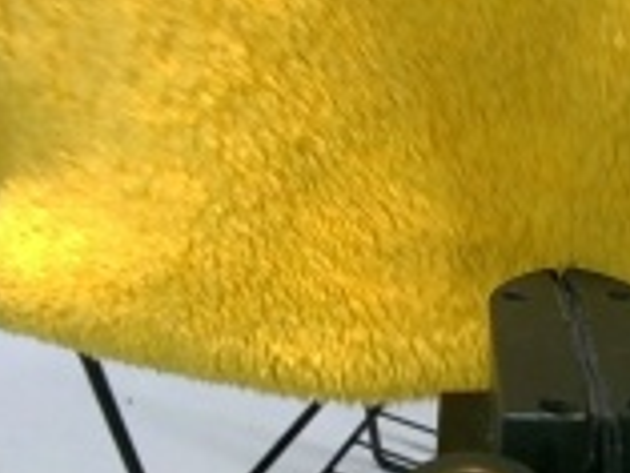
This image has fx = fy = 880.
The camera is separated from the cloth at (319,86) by 12.8 cm.
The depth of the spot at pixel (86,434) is 41.8 cm.
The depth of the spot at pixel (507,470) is 7.0 cm.
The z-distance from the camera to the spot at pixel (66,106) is 14.8 cm.
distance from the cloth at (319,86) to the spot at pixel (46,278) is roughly 5.6 cm
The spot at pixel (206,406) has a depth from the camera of 42.0 cm.
